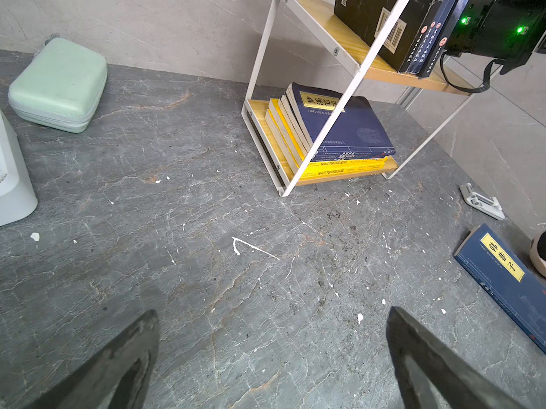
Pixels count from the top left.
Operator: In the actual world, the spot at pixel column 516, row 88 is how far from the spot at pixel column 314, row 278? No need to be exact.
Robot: 79 centimetres
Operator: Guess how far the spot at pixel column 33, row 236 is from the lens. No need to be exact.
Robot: 24 centimetres
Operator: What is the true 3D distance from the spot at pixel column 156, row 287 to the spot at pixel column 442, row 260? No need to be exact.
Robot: 47 centimetres
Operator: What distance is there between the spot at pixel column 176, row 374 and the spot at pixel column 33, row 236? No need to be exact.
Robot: 19 centimetres
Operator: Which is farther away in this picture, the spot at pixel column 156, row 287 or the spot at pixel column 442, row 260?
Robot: The spot at pixel column 442, row 260
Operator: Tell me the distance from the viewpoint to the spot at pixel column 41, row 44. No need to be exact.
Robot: 37 centimetres
